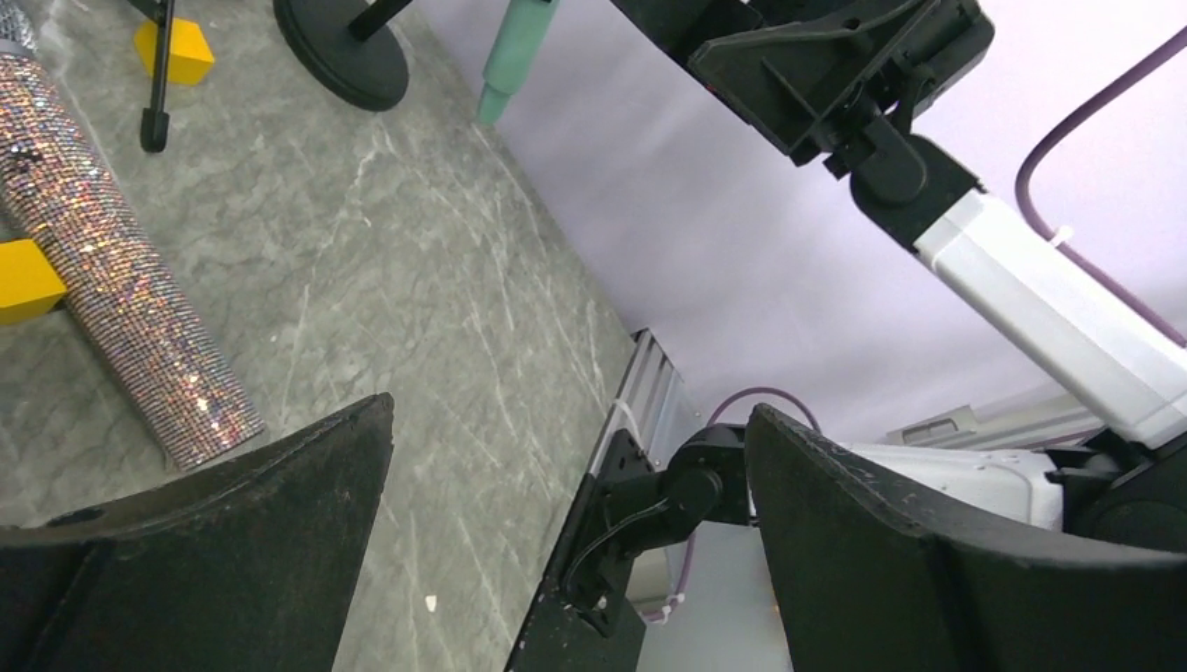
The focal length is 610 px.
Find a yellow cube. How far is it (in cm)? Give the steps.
Location: (31, 283)
Endpoints: (32, 241), (32, 317)
Size in pixels = 317 - 241 = 76 px
Physical size ≈ 3.1 cm
Distance = focal length × physical size / size in pixels = 610 × 3.1 / 76 = 24.9 cm
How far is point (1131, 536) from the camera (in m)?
0.343
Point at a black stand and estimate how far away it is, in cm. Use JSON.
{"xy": [347, 52], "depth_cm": 46.5}
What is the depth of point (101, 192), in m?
0.256
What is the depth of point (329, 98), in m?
0.454
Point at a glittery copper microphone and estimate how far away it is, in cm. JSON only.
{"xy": [63, 202], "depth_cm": 24.6}
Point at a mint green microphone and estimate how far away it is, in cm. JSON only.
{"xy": [529, 34], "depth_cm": 45.4}
